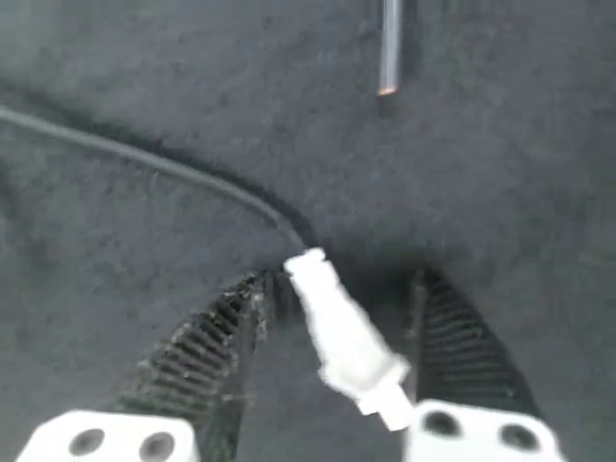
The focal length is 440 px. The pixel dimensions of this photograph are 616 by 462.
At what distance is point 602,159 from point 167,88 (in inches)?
3.93

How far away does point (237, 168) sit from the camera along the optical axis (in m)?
0.102

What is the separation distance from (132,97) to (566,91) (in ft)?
0.309

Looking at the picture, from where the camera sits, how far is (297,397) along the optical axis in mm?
133

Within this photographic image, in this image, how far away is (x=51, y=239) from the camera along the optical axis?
109mm

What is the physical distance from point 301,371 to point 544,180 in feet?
0.269

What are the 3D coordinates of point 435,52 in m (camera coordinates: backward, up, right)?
(-0.092, 0.036, 0.028)

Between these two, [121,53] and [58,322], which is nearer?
[121,53]

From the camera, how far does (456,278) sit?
0.116 metres

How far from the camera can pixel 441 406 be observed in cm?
7.9

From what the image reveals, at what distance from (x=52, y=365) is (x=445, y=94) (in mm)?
127

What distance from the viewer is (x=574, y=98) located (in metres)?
0.096

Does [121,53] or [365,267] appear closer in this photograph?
[121,53]

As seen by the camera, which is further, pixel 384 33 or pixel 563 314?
pixel 563 314

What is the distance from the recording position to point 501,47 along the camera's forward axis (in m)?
0.092

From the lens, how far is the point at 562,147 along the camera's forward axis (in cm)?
10.1

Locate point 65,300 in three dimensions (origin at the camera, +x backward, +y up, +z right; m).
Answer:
(-0.116, -0.020, -0.063)
